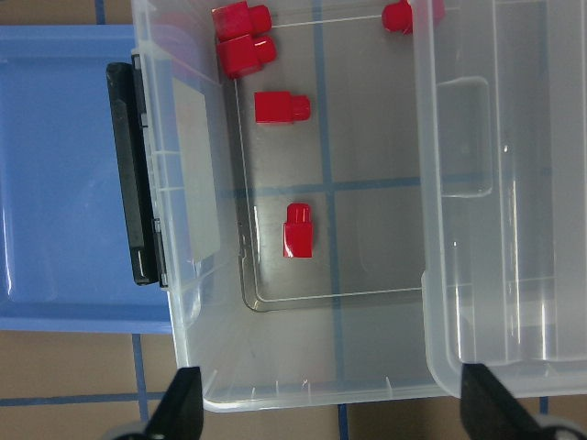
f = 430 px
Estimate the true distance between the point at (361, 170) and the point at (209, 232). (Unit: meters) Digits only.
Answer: 0.189
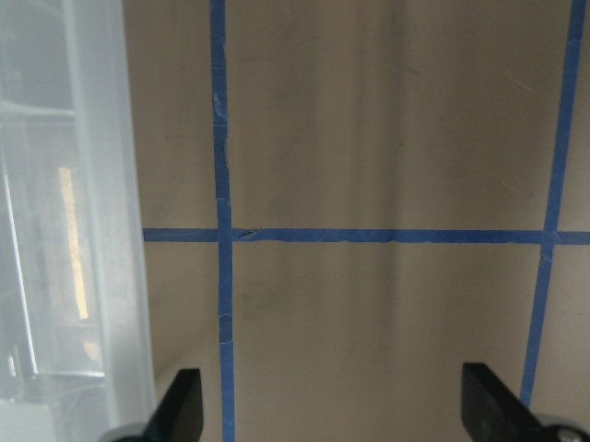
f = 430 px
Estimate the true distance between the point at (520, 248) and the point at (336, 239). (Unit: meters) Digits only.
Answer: 0.135
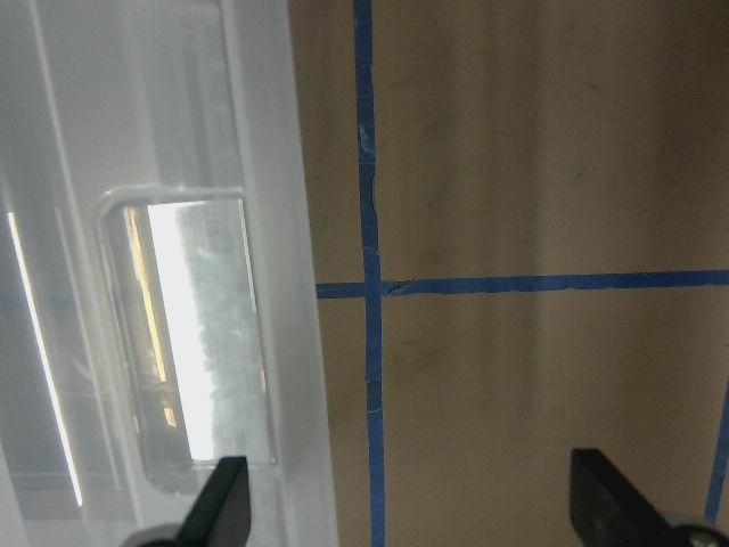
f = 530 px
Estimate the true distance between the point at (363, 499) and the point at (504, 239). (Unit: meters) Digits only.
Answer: 0.202
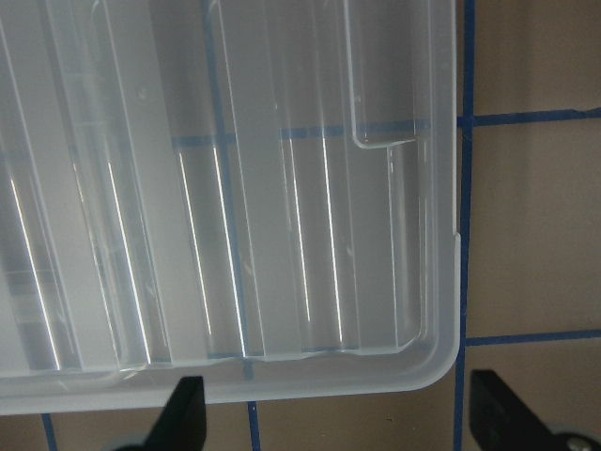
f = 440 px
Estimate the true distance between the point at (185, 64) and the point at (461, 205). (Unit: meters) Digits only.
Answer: 0.299
